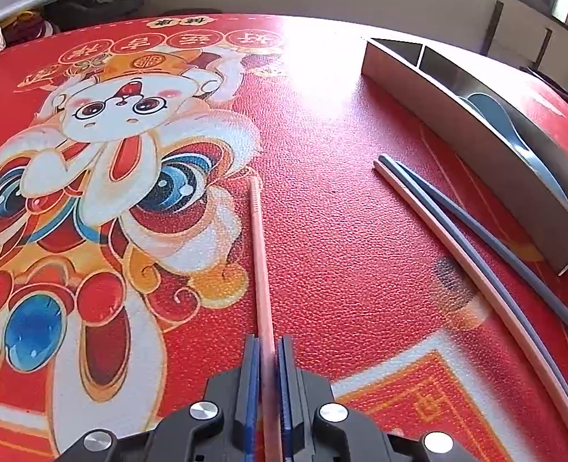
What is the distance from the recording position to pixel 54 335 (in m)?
0.120

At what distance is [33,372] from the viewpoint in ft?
0.350

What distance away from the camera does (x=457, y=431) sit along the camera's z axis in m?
0.111

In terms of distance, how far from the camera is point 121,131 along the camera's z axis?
22.0cm

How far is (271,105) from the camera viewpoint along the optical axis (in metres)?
0.257

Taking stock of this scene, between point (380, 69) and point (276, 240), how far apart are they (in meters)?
0.230

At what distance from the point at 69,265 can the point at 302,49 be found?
33.4 cm

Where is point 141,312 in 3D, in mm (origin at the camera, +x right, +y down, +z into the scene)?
(-60, 34, 134)

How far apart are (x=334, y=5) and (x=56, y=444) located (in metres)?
1.333

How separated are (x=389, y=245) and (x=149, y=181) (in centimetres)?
13.8

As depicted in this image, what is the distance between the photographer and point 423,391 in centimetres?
12.3

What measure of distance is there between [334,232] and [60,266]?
140 mm

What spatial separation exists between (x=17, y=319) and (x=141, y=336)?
2.60 inches

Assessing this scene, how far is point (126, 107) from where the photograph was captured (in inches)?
9.60

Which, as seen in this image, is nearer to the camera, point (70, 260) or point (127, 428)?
point (127, 428)

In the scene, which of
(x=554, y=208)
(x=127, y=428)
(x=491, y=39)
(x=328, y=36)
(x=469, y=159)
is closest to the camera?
(x=127, y=428)

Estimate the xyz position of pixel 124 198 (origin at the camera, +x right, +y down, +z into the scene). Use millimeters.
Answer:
(-88, -19, 176)

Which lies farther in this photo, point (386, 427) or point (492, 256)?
point (492, 256)

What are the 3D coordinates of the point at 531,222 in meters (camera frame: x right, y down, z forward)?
(0.169, -0.009, 0.190)

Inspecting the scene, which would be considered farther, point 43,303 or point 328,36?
point 328,36

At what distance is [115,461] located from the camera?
0.057 m

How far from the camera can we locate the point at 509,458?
101 mm

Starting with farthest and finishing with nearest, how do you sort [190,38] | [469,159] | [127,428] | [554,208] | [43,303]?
[190,38] > [469,159] > [554,208] > [43,303] > [127,428]
